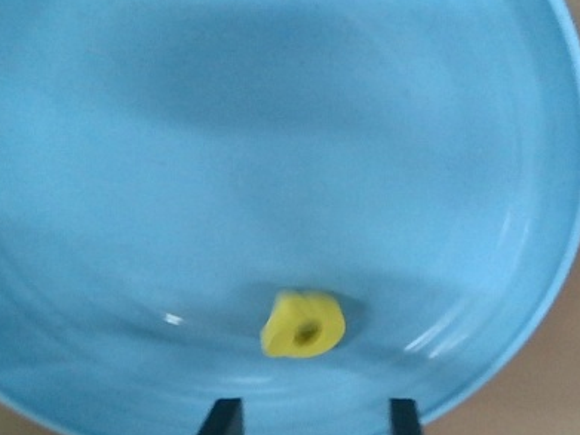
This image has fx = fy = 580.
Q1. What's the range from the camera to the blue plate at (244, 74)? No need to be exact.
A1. 0.16m

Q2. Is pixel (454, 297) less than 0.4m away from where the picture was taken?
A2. yes

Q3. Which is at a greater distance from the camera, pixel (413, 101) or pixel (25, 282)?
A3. pixel (25, 282)

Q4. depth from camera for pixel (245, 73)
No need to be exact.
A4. 0.16m

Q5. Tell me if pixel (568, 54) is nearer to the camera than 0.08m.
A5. no

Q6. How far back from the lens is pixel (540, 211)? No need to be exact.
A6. 0.16m

